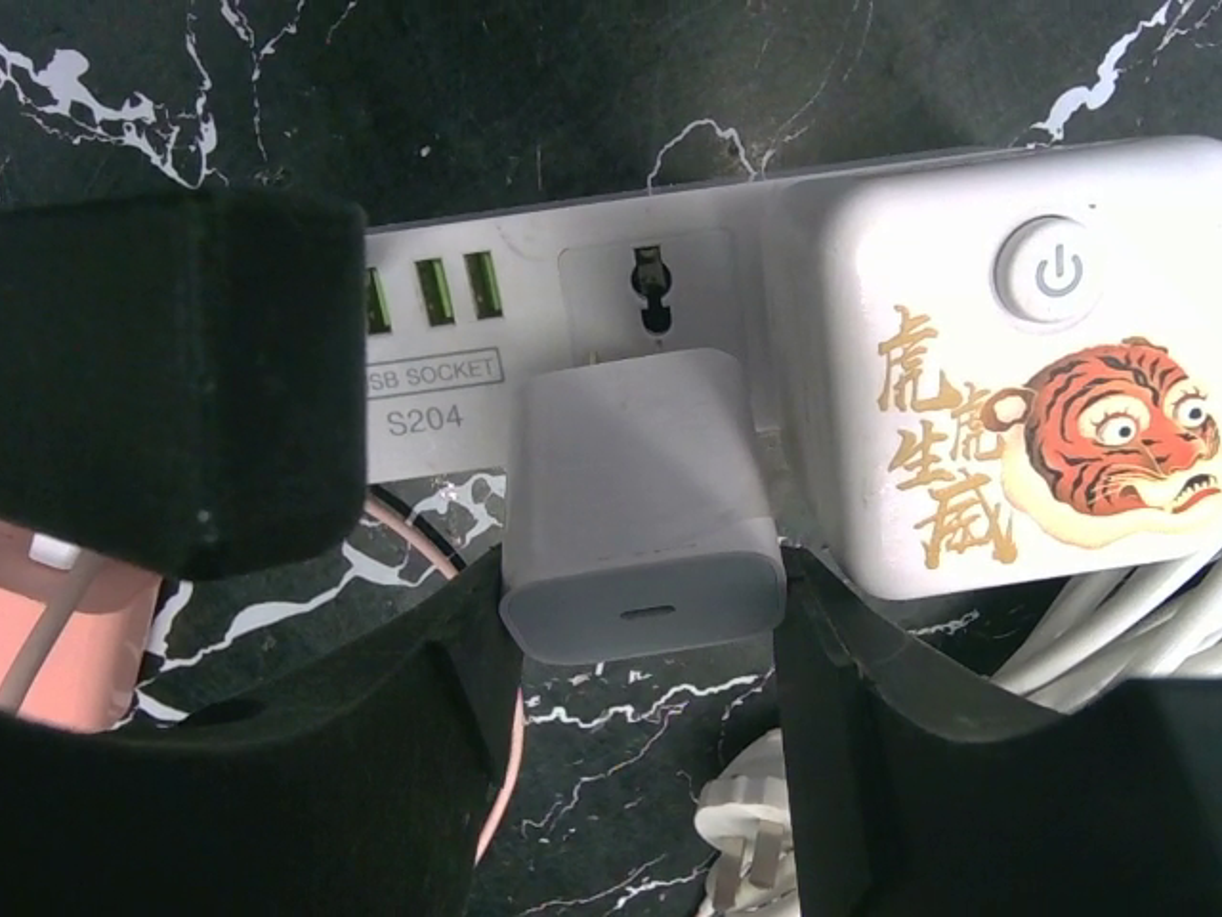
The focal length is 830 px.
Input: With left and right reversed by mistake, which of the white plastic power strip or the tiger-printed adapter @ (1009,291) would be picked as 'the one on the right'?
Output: The white plastic power strip.
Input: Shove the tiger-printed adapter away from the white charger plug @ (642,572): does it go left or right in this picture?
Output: Right.
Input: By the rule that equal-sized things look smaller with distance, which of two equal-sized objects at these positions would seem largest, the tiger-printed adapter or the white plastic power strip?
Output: The tiger-printed adapter.
